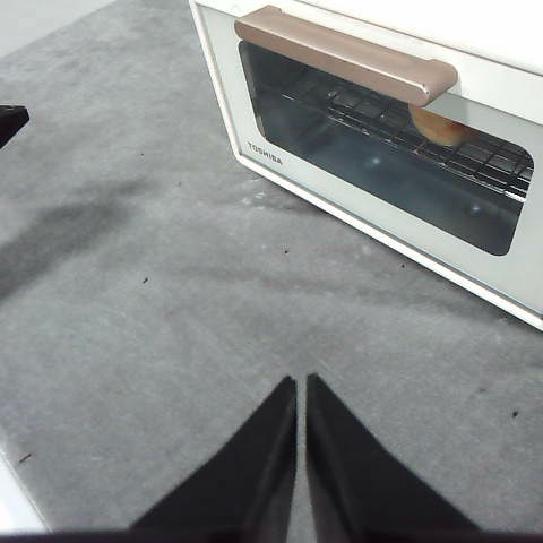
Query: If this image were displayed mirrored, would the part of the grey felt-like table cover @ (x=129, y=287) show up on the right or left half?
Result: right
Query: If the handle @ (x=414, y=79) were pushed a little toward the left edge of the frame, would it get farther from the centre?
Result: no
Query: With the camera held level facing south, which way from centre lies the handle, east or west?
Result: west
